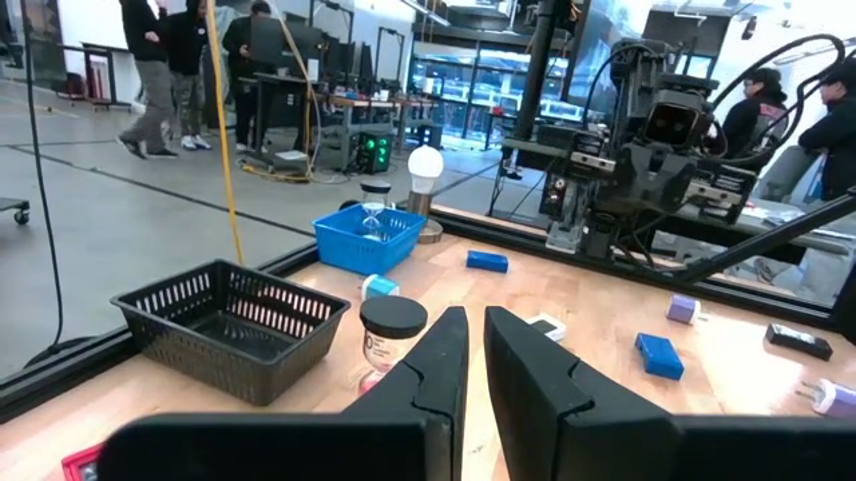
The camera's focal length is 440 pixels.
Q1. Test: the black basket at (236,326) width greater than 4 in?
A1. yes

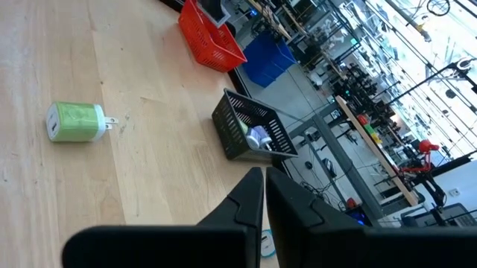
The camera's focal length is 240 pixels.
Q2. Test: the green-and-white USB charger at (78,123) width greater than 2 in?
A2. no

